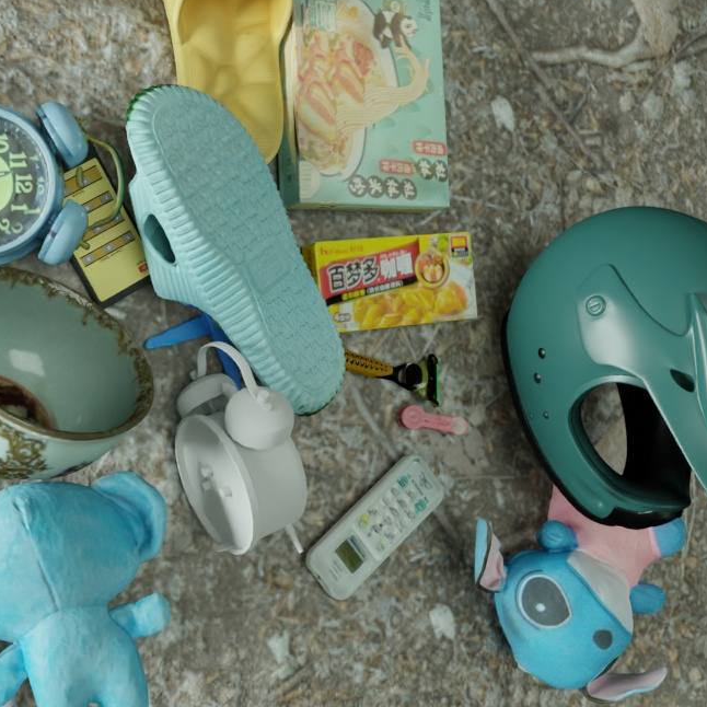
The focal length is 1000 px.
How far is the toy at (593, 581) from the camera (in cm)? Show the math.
Opposite edges: (554, 486), (555, 688)
Real size parallel to the image plane ≈ 17.2 cm
Apparent size = √((555 − 554)² + (688 − 486)²) = 202 px
Distance from the camera = focal length × real size ÷ apparent size = 1000 × 17.2 ÷ 202 = 85.1 cm
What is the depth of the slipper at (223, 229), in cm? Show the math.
Opposite edges: (162, 84), (300, 415)
Real size parallel to the image plane ≈ 26.9 cm
Apparent size = √((300 − 162)² + (415 − 84)²) = 359 px
Distance from the camera = focal length × real size ÷ apparent size = 1000 × 26.9 ÷ 359 = 74.9 cm
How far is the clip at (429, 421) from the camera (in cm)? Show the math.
Opposite edges: (398, 415), (468, 424)
Real size parallel to the image plane ≈ 6.0 cm
Apparent size = √((468 − 398)² + (424 − 415)²) = 71 px
Distance from the camera = focal length × real size ÷ apparent size = 1000 × 6.0 ÷ 71 = 84.5 cm
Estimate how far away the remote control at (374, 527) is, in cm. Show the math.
Opposite edges: (318, 583), (432, 470)
Real size parallel to the image plane ≈ 13.2 cm
Apparent size = √((432 − 318)² + (583 − 470)²) = 161 px
Distance from the camera = focal length × real size ÷ apparent size = 1000 × 13.2 ÷ 161 = 82.0 cm
